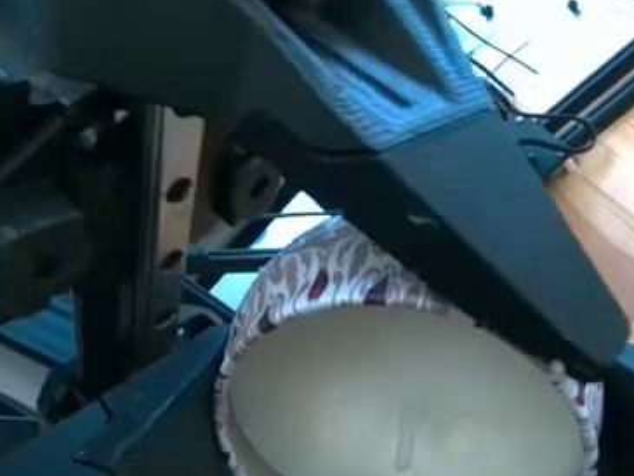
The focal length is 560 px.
> How much extra depth does the spot at (565, 119) have over the patterned candle tin at pixel (400, 416)? Use a full sentence.
The front-to-back separation from the patterned candle tin at pixel (400, 416) back to the spot at (565, 119) is 20.9in.
> What depth does the camera see the spot at (402, 75) at? Use a full sentence.
The spot at (402, 75) sits 3.4in from the camera.
> Could you work out the distance between the spot at (303, 164) and the patterned candle tin at pixel (400, 416)? Use a full sentence.
The spot at (303, 164) and the patterned candle tin at pixel (400, 416) sit about 1.9in from each other.
> Now find how far the spot at (402, 75) is from the spot at (565, 119). Use a full sentence.
Taking depth into account, the spot at (565, 119) and the spot at (402, 75) are 24.3in apart.
> What's the distance to the spot at (509, 381) from the camera position? Use a full sentence.
The depth of the spot at (509, 381) is 3.4in.
